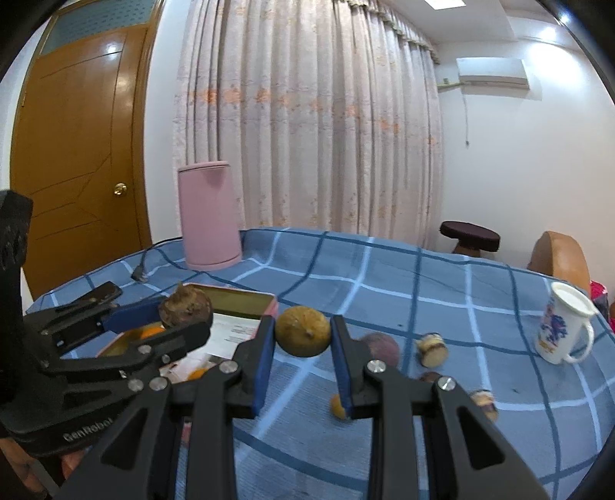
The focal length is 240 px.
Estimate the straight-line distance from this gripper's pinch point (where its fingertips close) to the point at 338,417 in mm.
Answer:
114

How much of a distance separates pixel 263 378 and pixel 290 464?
125mm

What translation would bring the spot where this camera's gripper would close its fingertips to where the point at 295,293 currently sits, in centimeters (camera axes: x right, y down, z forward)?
(-1.0, 1.4, 26.0)

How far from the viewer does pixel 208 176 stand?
41.6 centimetres

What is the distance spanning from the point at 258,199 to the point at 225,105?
20.70 inches

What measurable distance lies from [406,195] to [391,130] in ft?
2.055

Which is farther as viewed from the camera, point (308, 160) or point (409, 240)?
point (409, 240)

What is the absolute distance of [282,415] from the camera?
7.02 inches

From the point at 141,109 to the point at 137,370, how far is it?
124.8cm

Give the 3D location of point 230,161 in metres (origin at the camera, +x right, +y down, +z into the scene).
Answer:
(-0.337, -0.492, 1.023)

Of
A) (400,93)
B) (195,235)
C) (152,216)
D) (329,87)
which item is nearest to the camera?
(195,235)

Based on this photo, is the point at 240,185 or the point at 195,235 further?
the point at 240,185

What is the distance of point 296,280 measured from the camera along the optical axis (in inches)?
17.27

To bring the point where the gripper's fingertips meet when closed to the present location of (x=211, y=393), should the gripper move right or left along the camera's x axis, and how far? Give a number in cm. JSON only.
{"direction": "left", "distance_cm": 2.9}

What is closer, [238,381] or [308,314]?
[238,381]

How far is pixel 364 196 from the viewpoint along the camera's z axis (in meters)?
1.547

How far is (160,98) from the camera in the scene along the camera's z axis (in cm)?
77.4

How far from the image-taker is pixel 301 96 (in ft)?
3.650

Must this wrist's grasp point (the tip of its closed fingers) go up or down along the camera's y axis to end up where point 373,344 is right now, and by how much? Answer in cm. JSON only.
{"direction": "down", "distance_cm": 4.0}

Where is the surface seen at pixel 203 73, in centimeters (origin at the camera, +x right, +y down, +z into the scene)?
(-45.6, -89.1, 76.0)

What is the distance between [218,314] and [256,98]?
1.135 metres

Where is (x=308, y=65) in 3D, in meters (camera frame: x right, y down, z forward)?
(0.050, -1.177, 1.028)

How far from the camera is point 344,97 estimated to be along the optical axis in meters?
1.196

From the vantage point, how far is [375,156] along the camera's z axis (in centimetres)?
152.2

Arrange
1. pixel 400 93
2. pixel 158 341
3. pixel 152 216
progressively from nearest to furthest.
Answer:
pixel 158 341, pixel 152 216, pixel 400 93

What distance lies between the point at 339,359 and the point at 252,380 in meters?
0.036

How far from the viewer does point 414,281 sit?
38.9 cm
